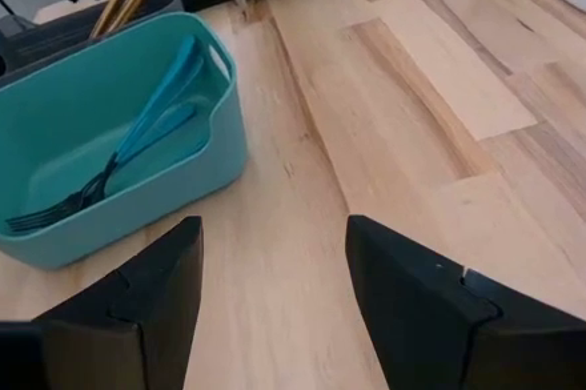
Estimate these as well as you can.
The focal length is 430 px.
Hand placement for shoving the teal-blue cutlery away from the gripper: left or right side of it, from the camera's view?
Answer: right
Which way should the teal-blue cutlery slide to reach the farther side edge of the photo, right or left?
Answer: right
